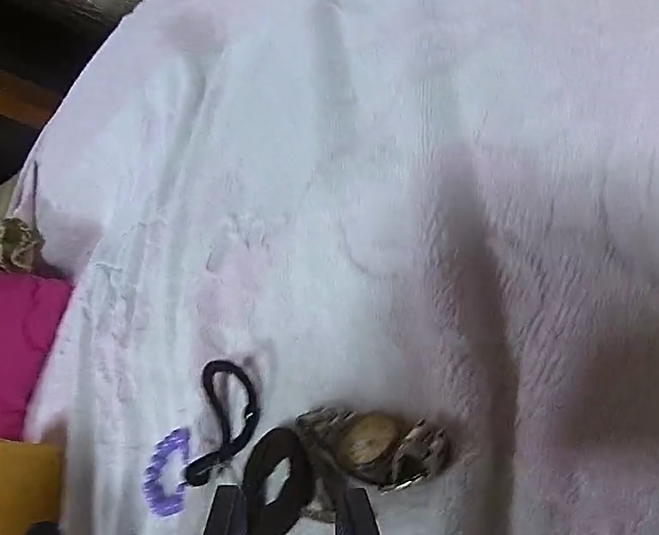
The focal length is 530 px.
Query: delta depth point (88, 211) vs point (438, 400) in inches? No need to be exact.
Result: Estimated 18 inches.
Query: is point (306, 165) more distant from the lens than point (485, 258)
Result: Yes.
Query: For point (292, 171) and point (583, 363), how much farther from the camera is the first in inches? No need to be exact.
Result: It's 6 inches deeper.
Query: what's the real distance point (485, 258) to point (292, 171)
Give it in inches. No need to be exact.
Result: Best guess: 5 inches.
